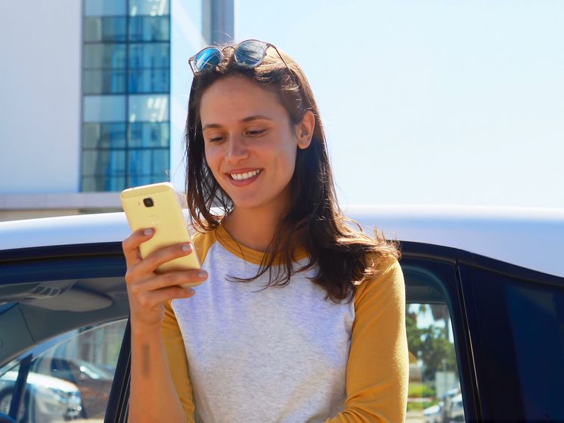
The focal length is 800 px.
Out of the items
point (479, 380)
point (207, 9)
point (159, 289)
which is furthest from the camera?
point (207, 9)

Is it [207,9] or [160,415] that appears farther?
[207,9]

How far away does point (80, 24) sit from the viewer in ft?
70.7

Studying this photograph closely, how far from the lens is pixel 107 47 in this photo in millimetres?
21131

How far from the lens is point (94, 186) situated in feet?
69.4

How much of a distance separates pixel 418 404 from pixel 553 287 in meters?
1.34

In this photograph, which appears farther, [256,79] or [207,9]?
[207,9]

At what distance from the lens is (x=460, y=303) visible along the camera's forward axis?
5.65 feet

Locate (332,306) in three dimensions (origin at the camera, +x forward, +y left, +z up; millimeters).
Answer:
(1519, -97, -180)

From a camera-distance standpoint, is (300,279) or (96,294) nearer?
(300,279)

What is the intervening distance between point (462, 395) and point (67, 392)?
0.98m

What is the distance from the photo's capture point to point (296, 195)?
1684 mm

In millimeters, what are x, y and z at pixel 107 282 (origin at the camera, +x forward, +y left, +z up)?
(1862, 405, -164)

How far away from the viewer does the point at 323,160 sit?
1742mm

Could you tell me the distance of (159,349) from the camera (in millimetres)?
1444

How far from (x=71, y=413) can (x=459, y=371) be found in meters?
0.93

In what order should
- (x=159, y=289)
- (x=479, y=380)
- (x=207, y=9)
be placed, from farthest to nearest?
(x=207, y=9) > (x=479, y=380) > (x=159, y=289)

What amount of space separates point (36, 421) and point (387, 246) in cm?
100

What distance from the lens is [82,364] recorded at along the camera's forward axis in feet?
6.65

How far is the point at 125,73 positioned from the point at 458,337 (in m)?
20.1

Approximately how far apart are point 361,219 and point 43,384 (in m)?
0.91

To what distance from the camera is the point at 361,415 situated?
1.41m

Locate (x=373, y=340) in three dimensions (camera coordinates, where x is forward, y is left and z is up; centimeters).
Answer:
(146, -17, -24)
